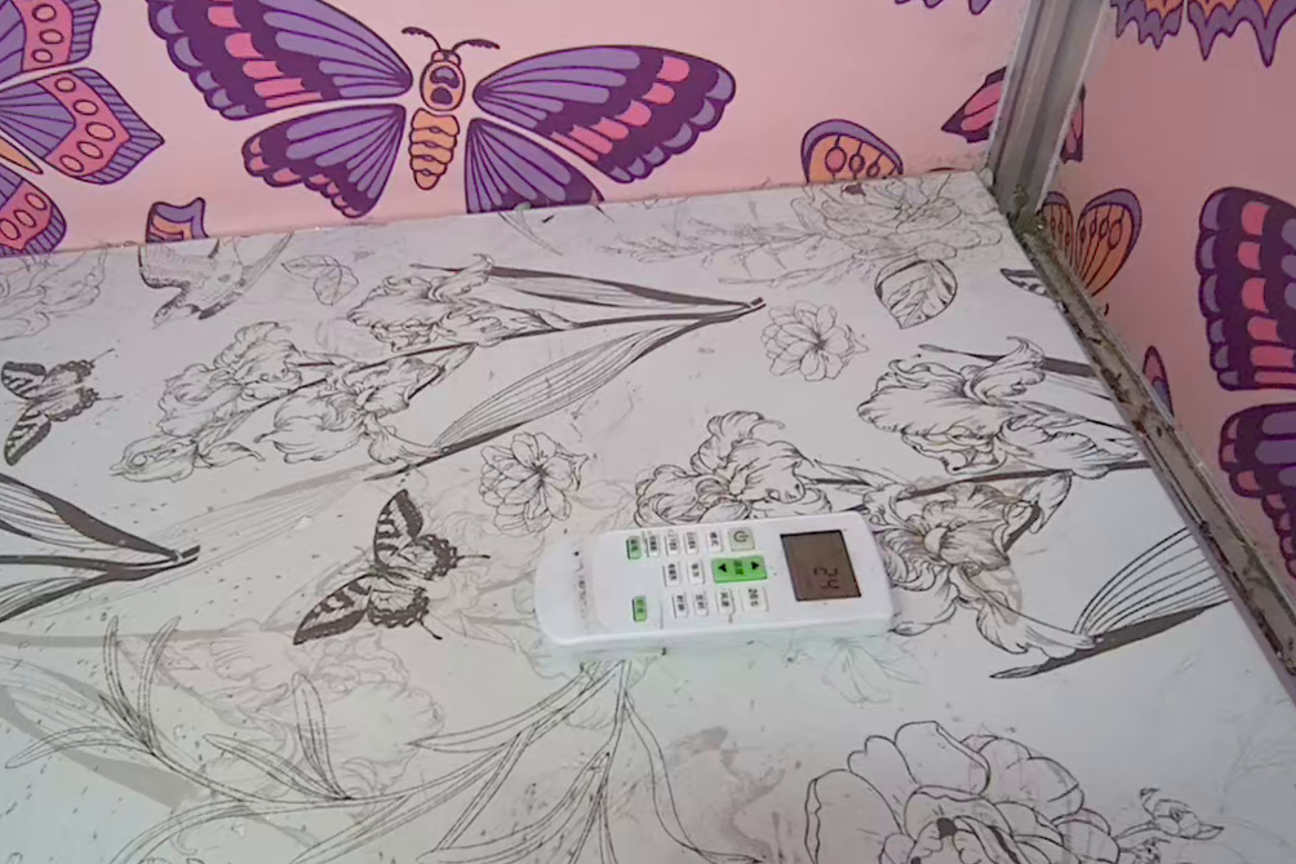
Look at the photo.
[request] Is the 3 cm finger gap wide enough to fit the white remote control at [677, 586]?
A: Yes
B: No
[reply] B
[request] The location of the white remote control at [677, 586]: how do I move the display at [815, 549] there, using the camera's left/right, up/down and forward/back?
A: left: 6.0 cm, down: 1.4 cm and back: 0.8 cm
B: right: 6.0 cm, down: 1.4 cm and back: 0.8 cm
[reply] A
